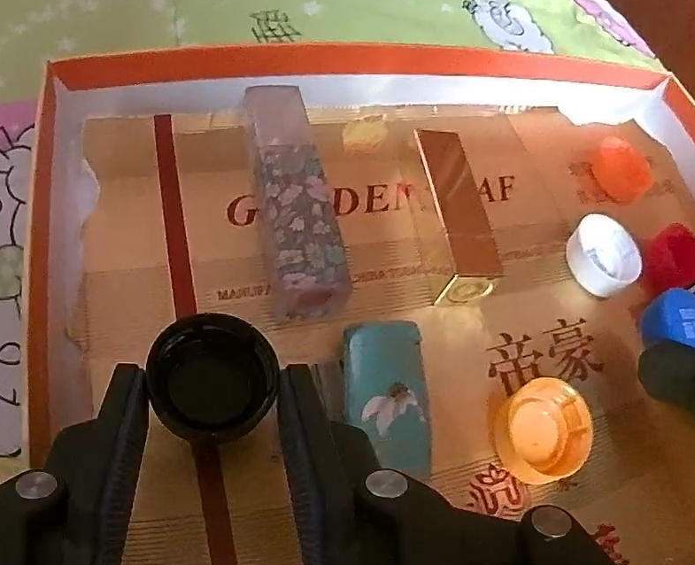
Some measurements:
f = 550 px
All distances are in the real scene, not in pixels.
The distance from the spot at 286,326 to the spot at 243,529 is 2 inches.
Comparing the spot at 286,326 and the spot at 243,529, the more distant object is the spot at 286,326.
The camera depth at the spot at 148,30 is 8 inches.
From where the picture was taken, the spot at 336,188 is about 7 inches away.
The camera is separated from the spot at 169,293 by 6 inches.
